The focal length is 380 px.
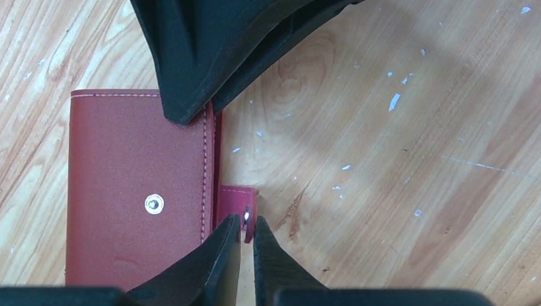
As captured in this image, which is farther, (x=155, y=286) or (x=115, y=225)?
(x=115, y=225)

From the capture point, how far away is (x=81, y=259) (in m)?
0.170

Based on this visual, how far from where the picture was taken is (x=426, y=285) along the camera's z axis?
18.2 centimetres

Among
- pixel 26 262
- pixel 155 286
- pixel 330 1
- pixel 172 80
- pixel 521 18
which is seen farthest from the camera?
pixel 26 262

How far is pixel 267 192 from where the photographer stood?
19.0 cm

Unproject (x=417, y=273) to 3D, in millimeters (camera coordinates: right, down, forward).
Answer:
(71, 59, 183)

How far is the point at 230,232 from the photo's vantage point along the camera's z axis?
125 millimetres

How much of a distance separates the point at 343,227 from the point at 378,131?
0.050 metres

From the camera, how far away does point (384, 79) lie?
0.606 ft

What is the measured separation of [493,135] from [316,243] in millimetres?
97

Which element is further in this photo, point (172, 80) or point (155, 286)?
point (172, 80)

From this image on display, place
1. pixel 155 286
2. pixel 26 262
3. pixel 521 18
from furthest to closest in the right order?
pixel 26 262 > pixel 521 18 > pixel 155 286

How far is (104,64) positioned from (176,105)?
7.0 centimetres

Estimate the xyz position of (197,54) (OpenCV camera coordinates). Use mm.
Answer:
(-26, -35, 135)

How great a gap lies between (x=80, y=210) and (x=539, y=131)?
0.703 ft

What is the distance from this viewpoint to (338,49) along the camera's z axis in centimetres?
18.7

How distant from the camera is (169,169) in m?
0.167

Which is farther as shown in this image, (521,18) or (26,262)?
(26,262)

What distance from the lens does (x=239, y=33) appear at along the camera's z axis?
110 mm

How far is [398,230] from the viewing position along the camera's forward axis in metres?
0.184

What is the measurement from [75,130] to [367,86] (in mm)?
138

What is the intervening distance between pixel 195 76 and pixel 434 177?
0.120 m

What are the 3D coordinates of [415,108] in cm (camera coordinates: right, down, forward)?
(6.9, -2.1, 18.3)
